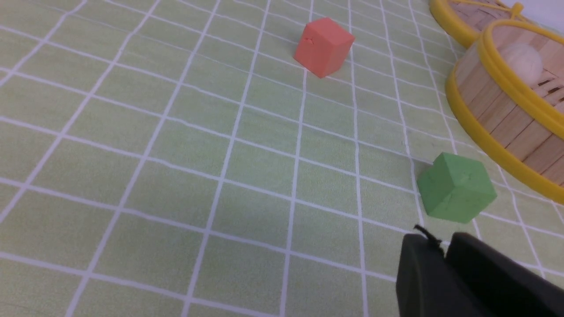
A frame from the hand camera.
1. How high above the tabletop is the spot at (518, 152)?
about 0.8 inches
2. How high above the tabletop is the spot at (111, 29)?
about 0.0 inches
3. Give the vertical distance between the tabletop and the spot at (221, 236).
about 0.0 inches
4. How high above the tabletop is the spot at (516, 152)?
about 0.7 inches
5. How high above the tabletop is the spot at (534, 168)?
about 0.6 inches
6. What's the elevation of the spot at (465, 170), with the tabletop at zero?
about 1.3 inches
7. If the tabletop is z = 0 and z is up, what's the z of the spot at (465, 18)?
about 0.7 inches
